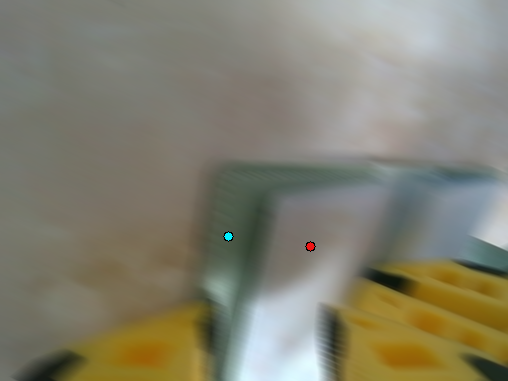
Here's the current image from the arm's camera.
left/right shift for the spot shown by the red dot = Right: 0.4 inches
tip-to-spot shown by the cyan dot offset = Left: 0.4 inches, up: 1.0 inches and forward: 0.1 inches
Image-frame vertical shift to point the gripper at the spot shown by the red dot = Up
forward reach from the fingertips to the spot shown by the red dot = 0.5 inches
